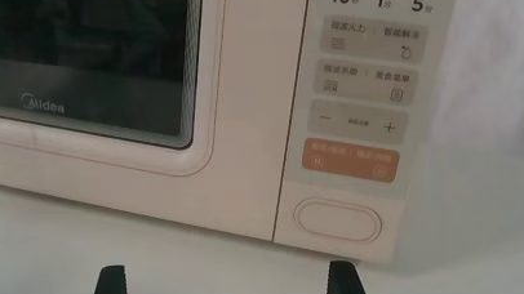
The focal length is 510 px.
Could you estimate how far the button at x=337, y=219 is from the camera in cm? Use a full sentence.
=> The button at x=337, y=219 appears at a camera distance of 34.0 centimeters.
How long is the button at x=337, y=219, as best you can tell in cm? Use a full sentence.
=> Measured end to end, the button at x=337, y=219 is approximately 5.5 centimeters.
